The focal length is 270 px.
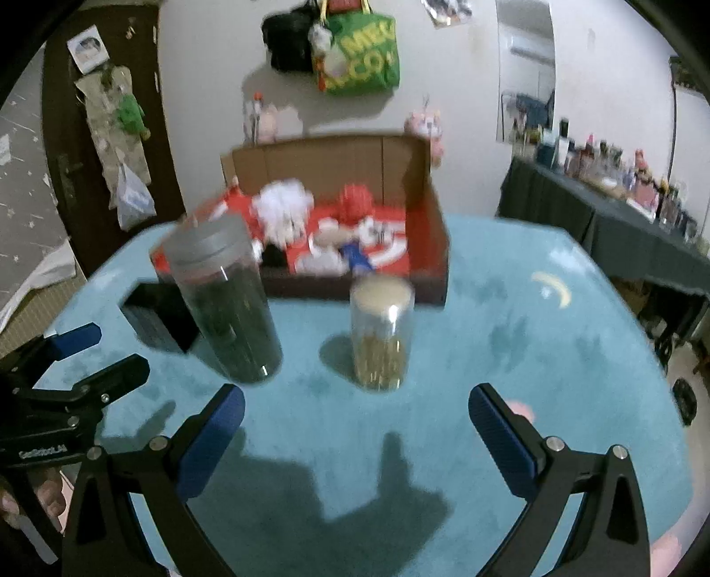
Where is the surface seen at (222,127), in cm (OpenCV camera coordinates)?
(-68.8, -93.5, 105.8)

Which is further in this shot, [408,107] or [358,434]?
[408,107]

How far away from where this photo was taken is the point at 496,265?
326 mm

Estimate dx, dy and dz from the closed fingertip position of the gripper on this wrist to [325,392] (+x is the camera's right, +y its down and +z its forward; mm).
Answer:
(-25, 29, 74)

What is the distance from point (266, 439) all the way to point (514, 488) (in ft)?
0.538

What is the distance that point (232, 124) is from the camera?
41.30 inches

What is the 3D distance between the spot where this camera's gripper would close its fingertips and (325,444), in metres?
0.074

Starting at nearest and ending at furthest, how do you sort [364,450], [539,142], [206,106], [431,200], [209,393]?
[364,450] → [209,393] → [431,200] → [539,142] → [206,106]

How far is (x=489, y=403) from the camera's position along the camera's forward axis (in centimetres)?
8.8

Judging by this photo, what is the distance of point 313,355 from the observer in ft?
0.759

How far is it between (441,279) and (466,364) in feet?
0.255

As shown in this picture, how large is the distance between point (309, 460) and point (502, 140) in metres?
1.350

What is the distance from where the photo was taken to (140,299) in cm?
19.9

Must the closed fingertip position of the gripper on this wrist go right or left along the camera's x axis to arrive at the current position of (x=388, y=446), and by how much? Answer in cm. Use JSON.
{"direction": "right", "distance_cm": 2.1}

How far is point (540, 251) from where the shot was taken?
0.355 metres

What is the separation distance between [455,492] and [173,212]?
1781 mm

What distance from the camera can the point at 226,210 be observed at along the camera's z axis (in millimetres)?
424

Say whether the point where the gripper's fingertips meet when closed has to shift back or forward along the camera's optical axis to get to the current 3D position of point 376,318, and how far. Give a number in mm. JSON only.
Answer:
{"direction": "forward", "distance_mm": 26}

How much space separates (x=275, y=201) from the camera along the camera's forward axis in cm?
38.6

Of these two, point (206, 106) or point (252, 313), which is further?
point (206, 106)

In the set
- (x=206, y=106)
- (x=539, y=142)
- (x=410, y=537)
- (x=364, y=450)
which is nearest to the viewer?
(x=410, y=537)

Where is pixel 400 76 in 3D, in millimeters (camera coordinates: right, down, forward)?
(190, -982, 830)

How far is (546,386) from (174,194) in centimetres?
182.5

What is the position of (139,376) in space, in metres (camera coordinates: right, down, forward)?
(-0.125, 0.040, 0.117)

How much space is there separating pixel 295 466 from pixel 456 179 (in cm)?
129.4

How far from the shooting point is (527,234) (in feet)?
1.311

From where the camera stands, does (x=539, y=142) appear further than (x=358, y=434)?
Yes
